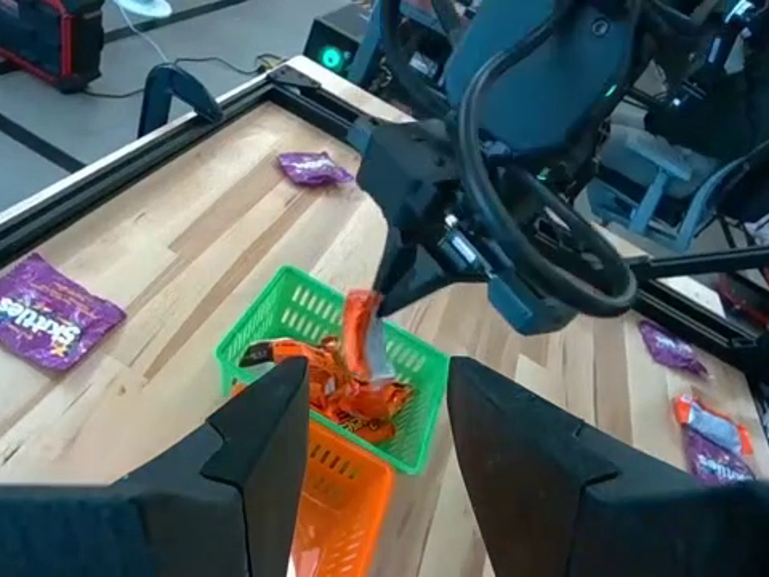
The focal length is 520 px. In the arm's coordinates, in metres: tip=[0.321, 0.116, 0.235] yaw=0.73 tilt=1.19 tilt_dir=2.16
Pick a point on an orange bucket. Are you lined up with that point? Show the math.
Orange bucket: at (346, 481)
Spot straight below the gripper: below the image
Gap right in the image ≈ 0.069 m
Gap up in the image ≈ 0.092 m
Image right, in the arm's axes = (cos(yaw), sin(yaw)) = (cos(0.73), sin(0.73)) = (0.745, 0.667)
Image up, in the arm's axes = (-sin(yaw), cos(yaw)) = (-0.667, 0.745)
Move = gap right × image right + gap up × image up = 0.069 × (0.745, 0.667) + 0.092 × (-0.667, 0.745) = (-0.010, 0.115) m
Goal = tip + move = (0.321, 0.116) + (-0.010, 0.115) = (0.311, 0.231) m
Distance to move = √((-0.010)² + 0.115²) = 0.115 m
Lined up (within 0.02 m)? 0.115 ≥ 0.02, so no
